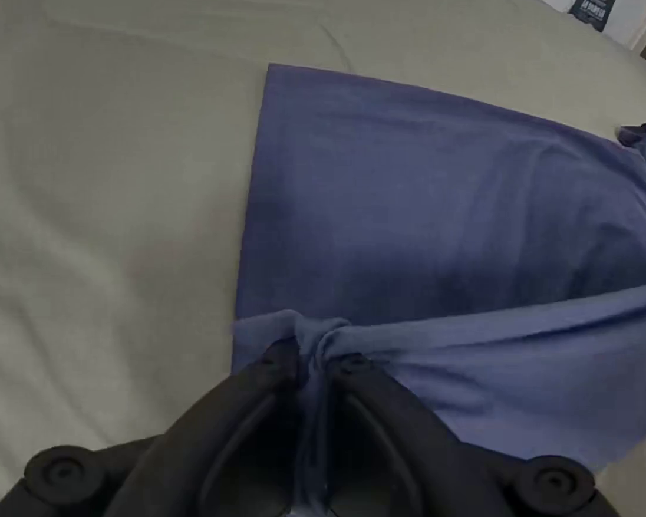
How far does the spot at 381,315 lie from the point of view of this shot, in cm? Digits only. 19
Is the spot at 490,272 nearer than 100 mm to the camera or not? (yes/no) no
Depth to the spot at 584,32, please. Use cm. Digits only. 55
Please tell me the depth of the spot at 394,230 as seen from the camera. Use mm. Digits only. 212
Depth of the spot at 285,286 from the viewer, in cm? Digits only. 19
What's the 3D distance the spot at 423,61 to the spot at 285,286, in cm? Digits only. 28
